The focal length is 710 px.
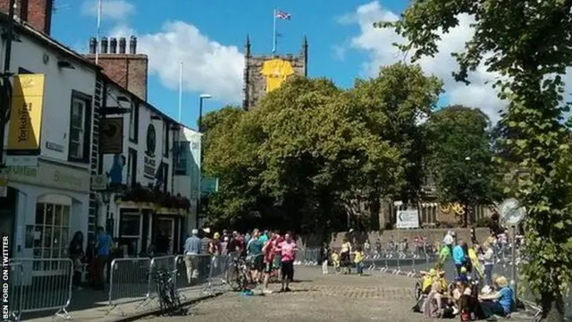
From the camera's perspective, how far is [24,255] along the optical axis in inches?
803

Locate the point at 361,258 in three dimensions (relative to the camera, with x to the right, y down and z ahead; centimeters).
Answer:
(368, 472, 3466)

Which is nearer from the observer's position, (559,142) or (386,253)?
(559,142)

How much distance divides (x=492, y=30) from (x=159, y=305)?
962 cm

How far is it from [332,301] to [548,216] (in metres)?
8.97

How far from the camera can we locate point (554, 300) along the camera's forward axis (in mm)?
11742

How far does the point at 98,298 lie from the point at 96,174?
288 inches

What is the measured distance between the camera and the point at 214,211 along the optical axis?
192 feet

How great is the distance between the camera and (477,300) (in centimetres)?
1670

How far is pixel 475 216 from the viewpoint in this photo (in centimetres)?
7706

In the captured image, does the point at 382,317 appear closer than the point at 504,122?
No

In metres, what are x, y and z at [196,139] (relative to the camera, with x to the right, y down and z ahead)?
(-5.02, -1.22, 39.81)

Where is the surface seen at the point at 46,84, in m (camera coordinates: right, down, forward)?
(-7.18, -2.30, 21.39)

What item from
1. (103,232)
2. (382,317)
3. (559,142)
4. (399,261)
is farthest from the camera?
(399,261)

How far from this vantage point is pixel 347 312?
1694cm

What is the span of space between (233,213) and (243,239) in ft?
81.5

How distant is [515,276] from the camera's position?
61.4ft

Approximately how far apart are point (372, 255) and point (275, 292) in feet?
84.8

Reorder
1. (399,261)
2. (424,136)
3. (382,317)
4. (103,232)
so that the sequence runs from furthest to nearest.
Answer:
(424,136) → (399,261) → (103,232) → (382,317)

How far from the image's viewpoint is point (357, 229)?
58031 mm

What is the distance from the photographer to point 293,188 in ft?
157

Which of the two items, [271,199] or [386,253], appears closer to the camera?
[386,253]

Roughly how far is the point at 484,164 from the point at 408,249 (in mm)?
16862
